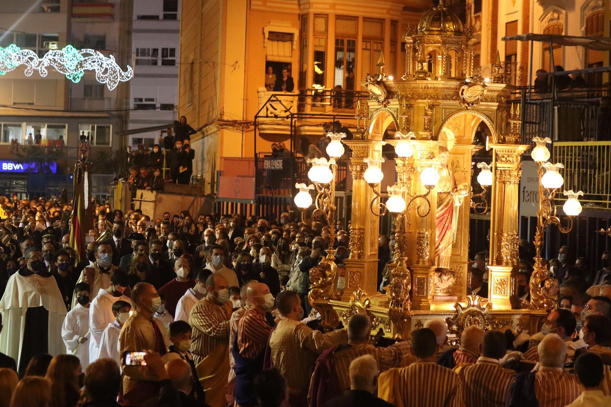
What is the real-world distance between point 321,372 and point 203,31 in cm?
3079

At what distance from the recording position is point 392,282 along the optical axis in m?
10.4

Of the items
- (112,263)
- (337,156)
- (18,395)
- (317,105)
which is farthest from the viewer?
(317,105)

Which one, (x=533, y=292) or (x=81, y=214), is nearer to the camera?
(x=533, y=292)

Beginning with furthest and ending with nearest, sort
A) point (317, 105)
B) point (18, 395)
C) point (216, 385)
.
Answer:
point (317, 105) > point (216, 385) > point (18, 395)

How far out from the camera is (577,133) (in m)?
19.9

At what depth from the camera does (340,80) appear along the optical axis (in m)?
32.8

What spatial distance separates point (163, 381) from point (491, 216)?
567 centimetres

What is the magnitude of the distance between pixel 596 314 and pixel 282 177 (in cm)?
1771

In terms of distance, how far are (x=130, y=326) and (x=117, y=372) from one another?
2126mm

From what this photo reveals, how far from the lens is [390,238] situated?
49.6ft

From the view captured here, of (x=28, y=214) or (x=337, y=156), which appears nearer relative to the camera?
(x=337, y=156)

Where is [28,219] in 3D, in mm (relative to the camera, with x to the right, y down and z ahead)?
(-6560, 384, 23016)

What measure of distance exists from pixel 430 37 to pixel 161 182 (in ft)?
63.2

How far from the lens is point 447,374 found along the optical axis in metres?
6.92

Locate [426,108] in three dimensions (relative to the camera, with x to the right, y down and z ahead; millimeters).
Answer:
(1345, -1058, 10805)

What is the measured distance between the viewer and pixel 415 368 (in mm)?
7008

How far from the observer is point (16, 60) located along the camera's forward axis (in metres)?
47.2

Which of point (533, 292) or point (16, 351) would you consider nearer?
point (533, 292)

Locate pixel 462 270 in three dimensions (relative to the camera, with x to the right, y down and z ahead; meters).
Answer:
(1.95, 0.83, 12.01)

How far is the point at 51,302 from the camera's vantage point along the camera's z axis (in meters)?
12.8

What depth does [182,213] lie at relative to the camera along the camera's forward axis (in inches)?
997

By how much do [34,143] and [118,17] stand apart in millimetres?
9358
